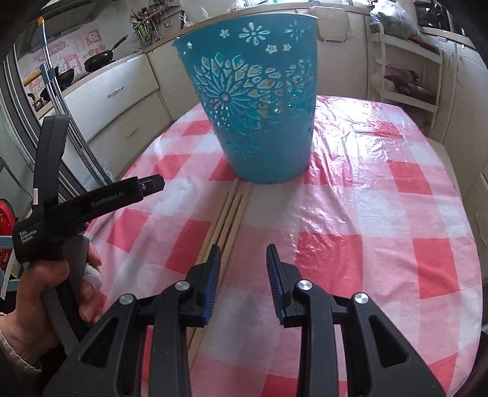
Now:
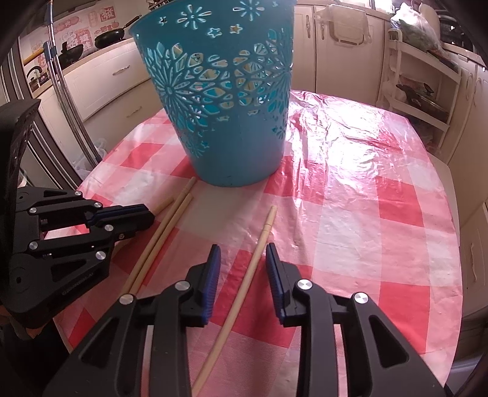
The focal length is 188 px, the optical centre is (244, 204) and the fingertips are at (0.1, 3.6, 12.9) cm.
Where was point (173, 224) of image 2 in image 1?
[231, 221]
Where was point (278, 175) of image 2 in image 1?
[311, 169]
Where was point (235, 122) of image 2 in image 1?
[282, 124]
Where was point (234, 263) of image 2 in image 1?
[299, 244]
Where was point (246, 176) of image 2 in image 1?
[288, 171]
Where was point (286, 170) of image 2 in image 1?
[316, 164]
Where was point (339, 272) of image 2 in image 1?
[381, 236]
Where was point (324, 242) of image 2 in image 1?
[363, 215]
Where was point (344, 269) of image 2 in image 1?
[384, 233]
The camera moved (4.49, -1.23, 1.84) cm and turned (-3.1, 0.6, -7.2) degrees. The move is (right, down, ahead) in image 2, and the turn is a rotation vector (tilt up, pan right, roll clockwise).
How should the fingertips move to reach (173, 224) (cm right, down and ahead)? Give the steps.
Same point in image 1: (231, 221)
Lens distortion: small
Corrected for the turn = (231, 221) rotated by (3.1, -0.6, 7.2) degrees = (228, 209)
Shift in x = 228 - 173 = 55 px
Pixels from centre = 228 - 244 = -16 px
Depth = (focal length * move right - pixels from centre * move ahead) / shift = (188 * 4.49 - (-16) * 1.84) / 55 = (844.12 - (-29.44)) / 55 = 873.56 / 55 = 15.9 cm
Right of the camera: about -6.3 cm
Down from the camera: about 1.8 cm
From the fingertips = (right, down, depth) - fingertips = (-6.3, 1.8, 15.9) - (0.1, 3.6, 12.9) = (-6.4, -1.8, 3.0) cm
Between the fingers? no
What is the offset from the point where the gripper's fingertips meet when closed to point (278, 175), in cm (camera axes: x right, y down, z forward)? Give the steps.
Same point in image 1: (311, 169)
Lens distortion: too large to triangulate
Depth: about 17.6 cm
Right of the camera = (x - centre x) * depth / focal length = (278 - 244) * 17.6 / 188 = 3.2 cm
Down from the camera = (y - centre y) * depth / focal length = (175 - 204) * 17.6 / 188 = -2.7 cm
From the fingertips = (right, down, depth) - fingertips = (3.2, -2.7, 17.6) - (0.1, 3.6, 12.9) = (3.1, -6.3, 4.7) cm
Between the fingers? no
